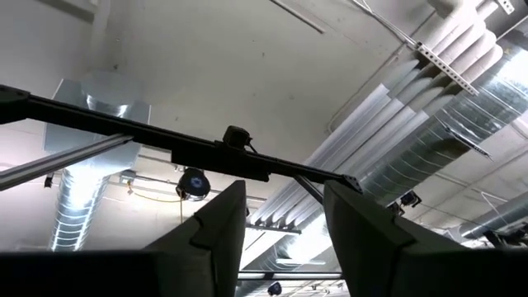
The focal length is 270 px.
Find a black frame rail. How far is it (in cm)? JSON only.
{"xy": [202, 153], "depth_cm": 61.5}
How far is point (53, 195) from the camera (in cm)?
247.2
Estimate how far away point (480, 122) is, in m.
2.204
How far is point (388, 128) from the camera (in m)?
2.042
